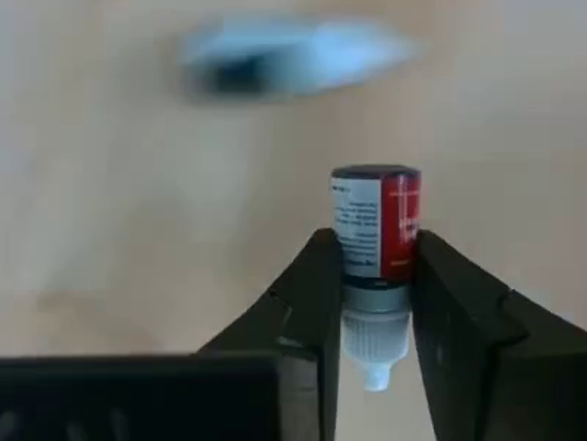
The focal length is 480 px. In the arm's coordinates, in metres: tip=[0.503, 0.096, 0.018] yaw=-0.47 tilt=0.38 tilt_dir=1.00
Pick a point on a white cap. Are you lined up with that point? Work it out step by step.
White cap: pixel (374, 330)
Spot straight below the gripper: (384, 257)
Offset right in the picture ≈ -0.004 m
Offset up in the picture ≈ -0.012 m
Picture right, in the arm's axes = (cos(yaw), sin(yaw)) = (cos(-0.47), sin(-0.47)) = (0.892, -0.453)
Picture up, in the arm's axes = (-sin(yaw), cos(yaw)) = (0.453, 0.892)
Move = offset right · picture right + offset up · picture up = -0.004 · (0.892, -0.453) + (-0.012) · (0.453, 0.892) = (-0.009, -0.009) m
Target = tip + move = (0.503, 0.096) + (-0.009, -0.009) = (0.494, 0.087) m
Length of the move = √((-0.009)² + (-0.009)²) = 0.013 m
Lined up (within 0.02 m)? 0.013 < 0.02, so yes
